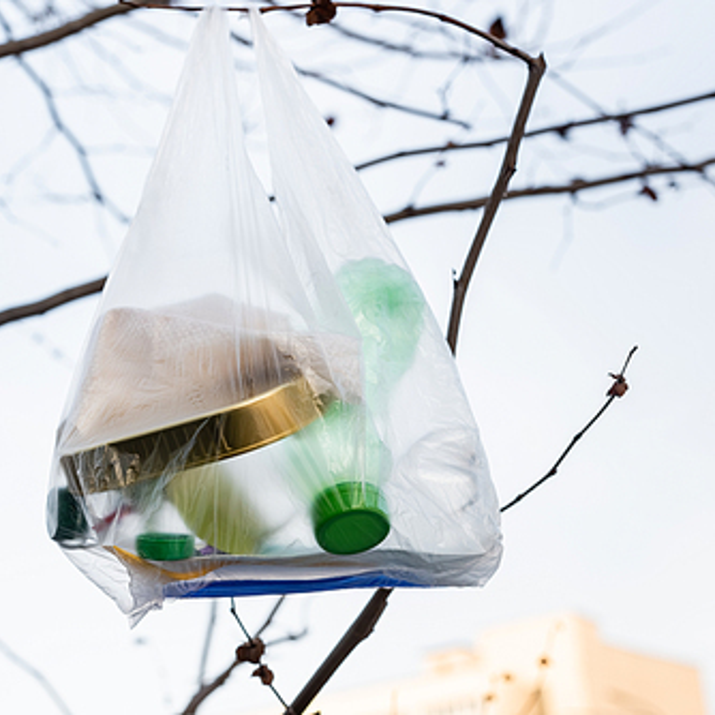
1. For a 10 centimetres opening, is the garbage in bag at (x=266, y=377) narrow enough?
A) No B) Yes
A) No
